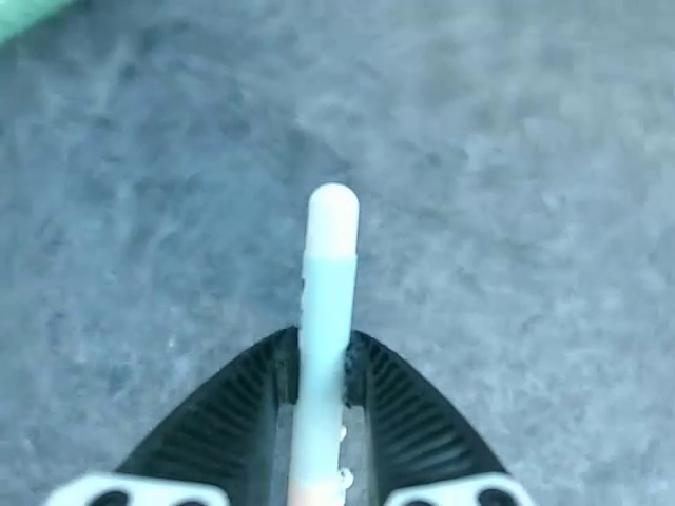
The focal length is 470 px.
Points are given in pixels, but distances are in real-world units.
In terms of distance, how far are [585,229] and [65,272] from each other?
15.7 cm

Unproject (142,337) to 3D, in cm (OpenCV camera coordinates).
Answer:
(-6.4, 2.6, 14.8)

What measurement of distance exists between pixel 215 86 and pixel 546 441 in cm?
14.8

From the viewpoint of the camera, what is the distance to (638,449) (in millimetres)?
152

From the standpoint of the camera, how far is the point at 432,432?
91 mm

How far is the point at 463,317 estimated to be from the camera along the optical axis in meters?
0.146

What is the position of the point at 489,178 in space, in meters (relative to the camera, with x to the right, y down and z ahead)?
(0.041, -0.022, 0.140)

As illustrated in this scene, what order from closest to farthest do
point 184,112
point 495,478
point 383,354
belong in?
point 495,478 → point 383,354 → point 184,112

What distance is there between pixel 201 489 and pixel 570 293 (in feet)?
0.383

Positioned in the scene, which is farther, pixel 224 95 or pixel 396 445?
pixel 224 95

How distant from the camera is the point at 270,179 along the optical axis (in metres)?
0.140

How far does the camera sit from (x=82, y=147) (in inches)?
5.49

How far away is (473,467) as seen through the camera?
0.269 feet

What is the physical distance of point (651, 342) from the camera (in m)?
0.147

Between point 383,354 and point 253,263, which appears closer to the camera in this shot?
point 383,354

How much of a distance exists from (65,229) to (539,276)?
0.143m

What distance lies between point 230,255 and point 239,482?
7.7 centimetres

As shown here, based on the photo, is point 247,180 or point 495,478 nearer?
point 495,478

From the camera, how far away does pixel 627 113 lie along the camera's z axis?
0.136m

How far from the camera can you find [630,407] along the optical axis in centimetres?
15.0

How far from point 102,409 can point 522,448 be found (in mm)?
134

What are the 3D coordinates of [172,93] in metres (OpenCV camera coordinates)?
(-0.050, -0.046, 0.136)

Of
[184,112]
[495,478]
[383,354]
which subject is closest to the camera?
[495,478]
